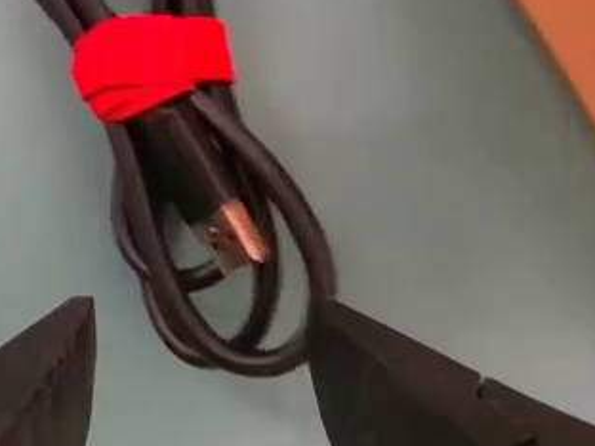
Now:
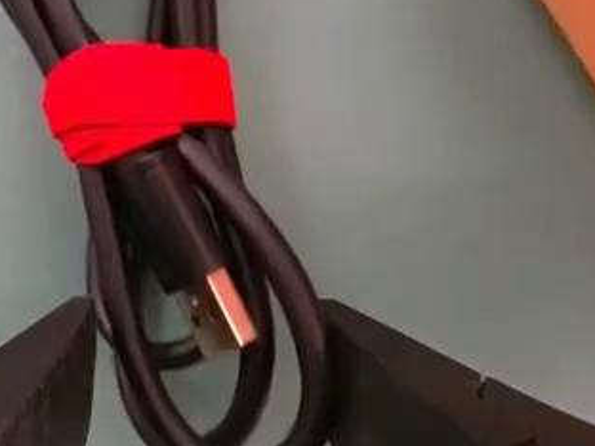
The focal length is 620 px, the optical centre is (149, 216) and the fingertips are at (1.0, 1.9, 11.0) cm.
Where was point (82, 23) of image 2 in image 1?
out of view
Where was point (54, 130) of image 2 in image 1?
[83, 93]
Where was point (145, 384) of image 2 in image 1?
[169, 301]
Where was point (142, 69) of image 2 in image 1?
[157, 37]
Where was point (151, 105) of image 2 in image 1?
[166, 67]
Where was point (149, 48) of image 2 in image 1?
[162, 18]
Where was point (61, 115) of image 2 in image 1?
[89, 79]
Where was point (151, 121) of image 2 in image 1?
[167, 80]
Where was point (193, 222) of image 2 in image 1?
[209, 163]
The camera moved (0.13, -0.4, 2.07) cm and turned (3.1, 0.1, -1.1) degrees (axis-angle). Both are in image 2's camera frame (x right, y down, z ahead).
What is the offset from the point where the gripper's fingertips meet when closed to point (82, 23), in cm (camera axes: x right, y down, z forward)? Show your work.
In image 1: out of view, so can't triangulate
Depth ≈ 10.3 cm
Right of the camera = (x - centre x) · depth / focal length = (82 - 149) · 10.3 / 620 = -1.1 cm
Down from the camera = (y - centre y) · depth / focal length = (23 - 216) · 10.3 / 620 = -3.2 cm
From the fingertips = (right, down, depth) - fingertips = (-1.1, -3.2, 10.3) - (1.0, 1.9, 11.0) = (-2.1, -5.1, -0.7) cm
Between the fingers? no
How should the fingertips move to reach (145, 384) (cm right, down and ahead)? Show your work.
In image 1: (169, 301)
Lens distortion: small
Corrected for the turn = (169, 301) rotated by (-3.1, -0.1, 1.1) degrees = (166, 336)
Disparity in y = 336 - 384 = -48 px
Pixels from centre = 336 - 216 = 120 px
Depth = (focal length · move down - pixels from centre · move ahead) / disparity = (620 · (-0.4) - 120 · 2.07) / (-48) = (-248 - 248.4) / (-48) = -496.4 / (-48) = 10.3 cm
Right of the camera = (x - centre x) · depth / focal length = (145 - 149) · 10.3 / 620 = -0.1 cm
Down from the camera = (y - centre y) · depth / focal length = (384 - 216) · 10.3 / 620 = 2.8 cm
From the fingertips = (right, down, depth) - fingertips = (-0.1, 2.8, 10.3) - (1.0, 1.9, 11.0) = (-1.1, 0.9, -0.7) cm
Between the fingers? yes
